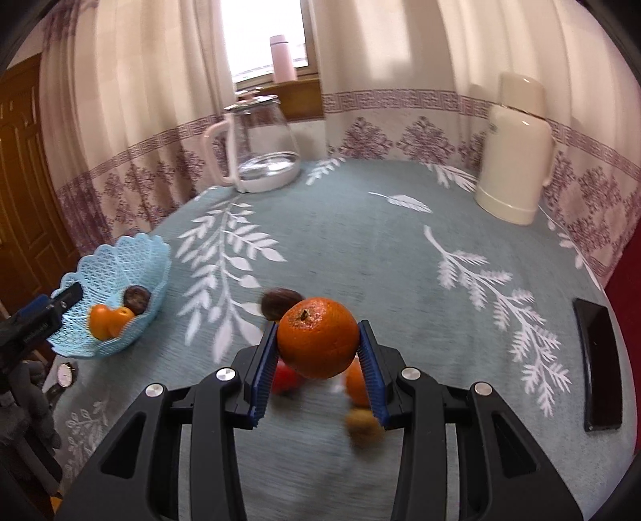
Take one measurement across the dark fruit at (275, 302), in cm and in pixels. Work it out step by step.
Actual size ~ 3.3 cm
Edges: (262, 314), (291, 290)
Apparent size = sqrt((291 - 262)**2 + (314 - 290)**2) = 38 px
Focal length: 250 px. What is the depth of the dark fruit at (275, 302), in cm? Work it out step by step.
Depth = focal length * actual size / apparent size = 250 * 3.3 / 38 = 21.7 cm
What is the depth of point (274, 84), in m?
0.567
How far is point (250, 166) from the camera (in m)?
0.489
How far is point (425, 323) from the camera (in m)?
0.206
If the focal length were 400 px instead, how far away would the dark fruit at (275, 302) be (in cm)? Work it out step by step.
Depth = focal length * actual size / apparent size = 400 * 3.3 / 38 = 34.7 cm
